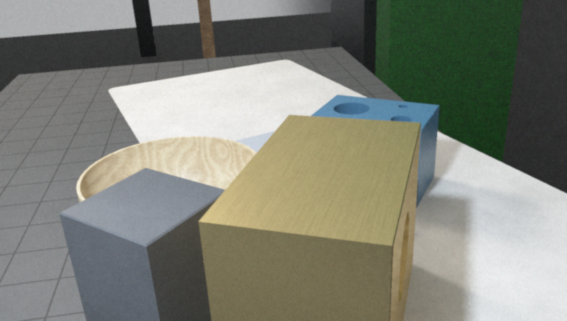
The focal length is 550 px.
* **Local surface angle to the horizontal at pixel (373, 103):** 0°
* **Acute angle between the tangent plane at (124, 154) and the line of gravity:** 2°
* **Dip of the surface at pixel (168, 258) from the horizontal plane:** 90°
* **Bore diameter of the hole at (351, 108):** 3 centimeters
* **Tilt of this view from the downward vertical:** 65°
